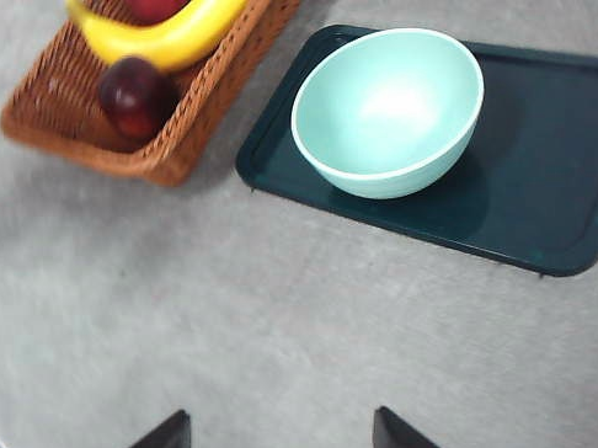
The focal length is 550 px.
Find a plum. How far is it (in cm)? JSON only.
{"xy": [135, 97], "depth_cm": 43.9}
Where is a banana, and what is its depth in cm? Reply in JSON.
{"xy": [165, 41], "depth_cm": 47.4}
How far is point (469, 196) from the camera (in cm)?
36.8
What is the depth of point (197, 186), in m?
0.458
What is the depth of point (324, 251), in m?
0.392
